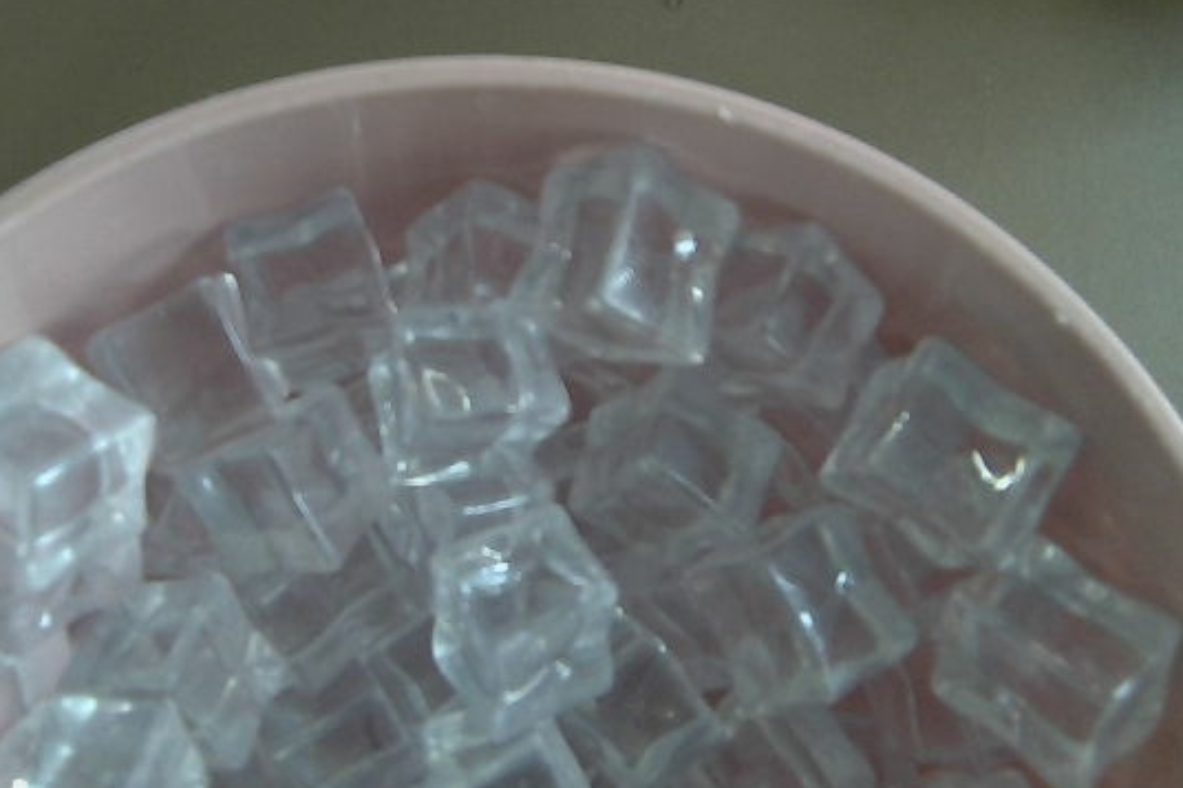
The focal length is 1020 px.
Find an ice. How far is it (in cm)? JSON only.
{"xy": [524, 605], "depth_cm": 15.8}
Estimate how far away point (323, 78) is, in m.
0.116
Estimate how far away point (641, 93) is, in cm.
11.9
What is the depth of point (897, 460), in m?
0.142
